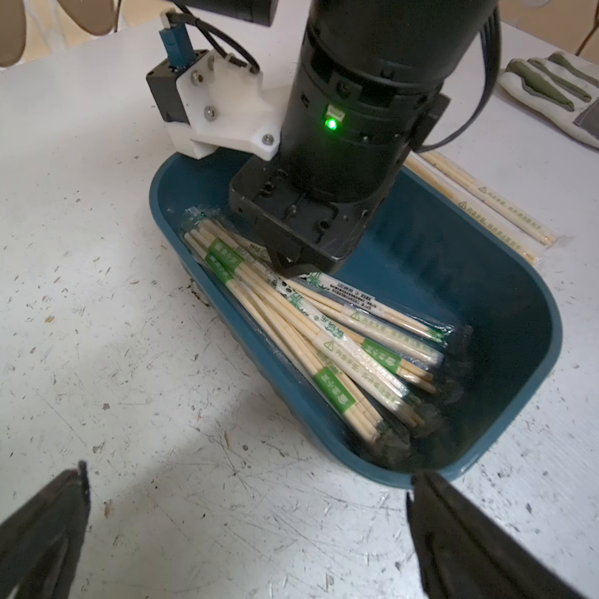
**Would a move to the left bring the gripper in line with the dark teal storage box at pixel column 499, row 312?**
nope

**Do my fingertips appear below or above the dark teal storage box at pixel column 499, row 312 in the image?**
below

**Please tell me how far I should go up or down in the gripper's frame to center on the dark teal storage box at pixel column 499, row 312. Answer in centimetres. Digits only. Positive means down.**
2.1

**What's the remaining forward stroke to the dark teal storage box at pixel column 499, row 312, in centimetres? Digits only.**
13.1

